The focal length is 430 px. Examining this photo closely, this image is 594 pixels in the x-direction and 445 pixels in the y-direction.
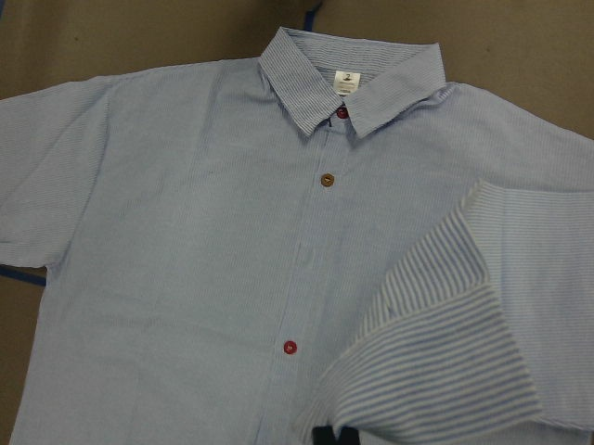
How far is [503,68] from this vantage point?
42.0cm

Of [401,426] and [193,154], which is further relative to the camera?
[193,154]

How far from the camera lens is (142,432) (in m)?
0.43

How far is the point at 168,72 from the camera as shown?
0.48m

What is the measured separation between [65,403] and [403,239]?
0.39 m

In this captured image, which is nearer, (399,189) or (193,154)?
(399,189)

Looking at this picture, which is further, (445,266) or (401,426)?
(445,266)

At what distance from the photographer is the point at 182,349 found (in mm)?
437

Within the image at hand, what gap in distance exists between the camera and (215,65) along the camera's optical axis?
18.62 inches

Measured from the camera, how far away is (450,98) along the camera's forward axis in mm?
420

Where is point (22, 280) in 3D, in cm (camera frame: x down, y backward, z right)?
(6.7, -48.3, -31.1)

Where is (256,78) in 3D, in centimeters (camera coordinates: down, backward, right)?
(-15.4, -46.1, -4.5)

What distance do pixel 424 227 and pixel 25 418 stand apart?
1.530 feet

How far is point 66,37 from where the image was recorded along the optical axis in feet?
1.69

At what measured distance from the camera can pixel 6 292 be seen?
484mm

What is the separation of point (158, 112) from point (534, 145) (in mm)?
388

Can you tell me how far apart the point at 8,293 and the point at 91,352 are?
0.413 feet
